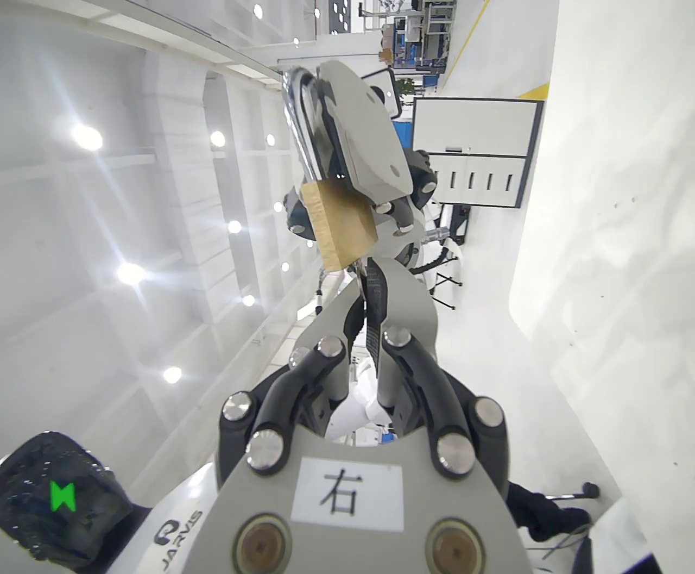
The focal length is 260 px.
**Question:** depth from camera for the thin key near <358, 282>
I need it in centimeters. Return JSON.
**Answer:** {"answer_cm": 14.1}

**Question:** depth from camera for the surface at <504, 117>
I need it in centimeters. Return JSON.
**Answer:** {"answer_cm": 173.1}

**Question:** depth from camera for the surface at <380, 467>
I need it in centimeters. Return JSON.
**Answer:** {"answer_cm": 6.5}

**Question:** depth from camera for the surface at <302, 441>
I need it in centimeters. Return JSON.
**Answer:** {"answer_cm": 7.2}

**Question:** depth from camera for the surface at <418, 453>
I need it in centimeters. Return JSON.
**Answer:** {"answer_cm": 6.9}

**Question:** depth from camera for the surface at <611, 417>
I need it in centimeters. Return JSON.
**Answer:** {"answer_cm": 25.8}

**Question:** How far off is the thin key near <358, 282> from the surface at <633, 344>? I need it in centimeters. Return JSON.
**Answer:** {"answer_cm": 31.0}

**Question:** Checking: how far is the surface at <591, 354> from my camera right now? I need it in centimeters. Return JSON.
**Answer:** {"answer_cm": 30.1}

